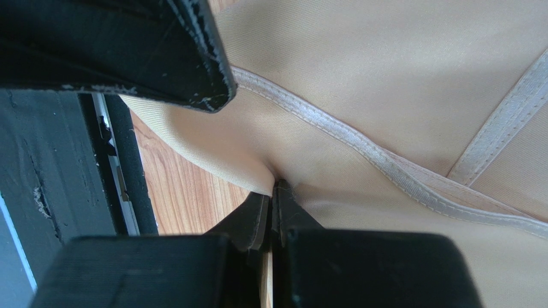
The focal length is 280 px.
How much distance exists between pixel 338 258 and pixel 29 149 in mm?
267

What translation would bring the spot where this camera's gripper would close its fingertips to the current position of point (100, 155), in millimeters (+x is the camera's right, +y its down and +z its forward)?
(-123, -15, 50)

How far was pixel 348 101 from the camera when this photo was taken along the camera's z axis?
0.130 m

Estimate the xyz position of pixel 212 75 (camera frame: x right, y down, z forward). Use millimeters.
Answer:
(-15, -20, 70)

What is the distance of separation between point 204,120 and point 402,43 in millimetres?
97

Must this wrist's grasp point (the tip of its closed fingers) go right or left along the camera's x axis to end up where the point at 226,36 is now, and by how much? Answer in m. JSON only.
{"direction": "left", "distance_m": 0.021}

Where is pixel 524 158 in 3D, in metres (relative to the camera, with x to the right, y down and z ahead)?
(0.107, 0.002, 0.115)

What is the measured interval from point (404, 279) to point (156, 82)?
0.065 meters

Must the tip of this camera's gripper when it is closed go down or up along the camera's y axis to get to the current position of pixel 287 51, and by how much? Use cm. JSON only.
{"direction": "up", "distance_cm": 6.6}

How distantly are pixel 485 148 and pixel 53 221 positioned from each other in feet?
0.990

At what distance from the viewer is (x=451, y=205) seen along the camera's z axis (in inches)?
4.99

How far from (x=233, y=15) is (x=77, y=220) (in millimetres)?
205

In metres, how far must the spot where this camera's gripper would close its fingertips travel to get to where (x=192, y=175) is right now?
0.056

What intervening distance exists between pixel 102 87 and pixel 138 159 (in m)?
0.150

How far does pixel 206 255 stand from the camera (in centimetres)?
3.3

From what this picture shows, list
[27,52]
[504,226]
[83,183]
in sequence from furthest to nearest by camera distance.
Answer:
1. [83,183]
2. [504,226]
3. [27,52]

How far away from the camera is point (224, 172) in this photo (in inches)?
5.18

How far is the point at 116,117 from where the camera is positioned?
19.2cm

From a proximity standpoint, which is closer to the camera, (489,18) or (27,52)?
(27,52)

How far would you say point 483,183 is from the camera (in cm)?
12.3

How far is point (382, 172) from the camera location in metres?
0.132

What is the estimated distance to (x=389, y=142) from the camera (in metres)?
0.130

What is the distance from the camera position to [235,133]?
0.471ft

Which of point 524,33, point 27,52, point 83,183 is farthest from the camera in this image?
point 83,183

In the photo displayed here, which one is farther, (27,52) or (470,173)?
(470,173)

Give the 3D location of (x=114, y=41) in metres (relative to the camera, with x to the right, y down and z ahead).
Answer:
(-0.032, -0.023, 0.056)
